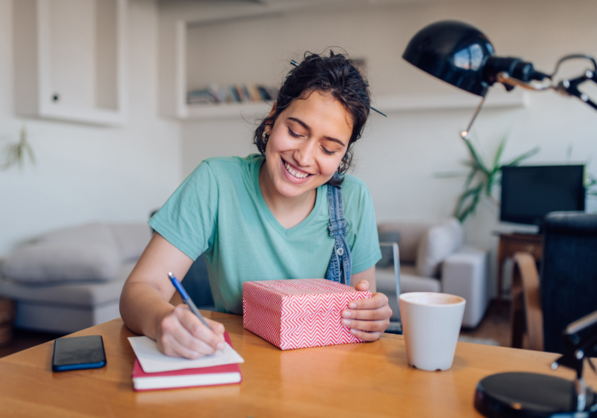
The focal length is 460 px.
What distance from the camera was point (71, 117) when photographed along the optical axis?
11.7ft

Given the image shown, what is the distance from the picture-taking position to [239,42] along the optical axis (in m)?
4.91

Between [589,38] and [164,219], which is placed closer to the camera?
[164,219]

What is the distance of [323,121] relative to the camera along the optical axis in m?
1.03

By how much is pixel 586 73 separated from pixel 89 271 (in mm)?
2828

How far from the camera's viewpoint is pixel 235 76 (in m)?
4.94

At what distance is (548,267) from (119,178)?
12.4 ft

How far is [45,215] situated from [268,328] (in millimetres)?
3393

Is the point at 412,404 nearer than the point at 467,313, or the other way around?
the point at 412,404

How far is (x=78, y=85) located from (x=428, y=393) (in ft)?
13.4

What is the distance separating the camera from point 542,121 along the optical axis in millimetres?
3869

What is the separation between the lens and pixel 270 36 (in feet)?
15.6

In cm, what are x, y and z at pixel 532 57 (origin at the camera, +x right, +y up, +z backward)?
(198, 128, -391)

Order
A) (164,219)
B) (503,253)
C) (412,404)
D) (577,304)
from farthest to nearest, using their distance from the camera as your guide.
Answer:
(503,253), (577,304), (164,219), (412,404)

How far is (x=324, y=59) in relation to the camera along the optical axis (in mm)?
1102

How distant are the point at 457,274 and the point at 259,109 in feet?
7.67

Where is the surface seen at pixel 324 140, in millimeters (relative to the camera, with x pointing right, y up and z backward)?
(58, 155, -1052)

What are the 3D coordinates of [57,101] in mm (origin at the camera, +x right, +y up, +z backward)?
(-1898, 843, -3641)

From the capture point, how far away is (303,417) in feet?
1.77

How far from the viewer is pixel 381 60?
4.36 metres

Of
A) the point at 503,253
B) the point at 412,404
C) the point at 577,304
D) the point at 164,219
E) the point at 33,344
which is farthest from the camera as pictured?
the point at 503,253

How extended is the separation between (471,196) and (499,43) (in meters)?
1.33
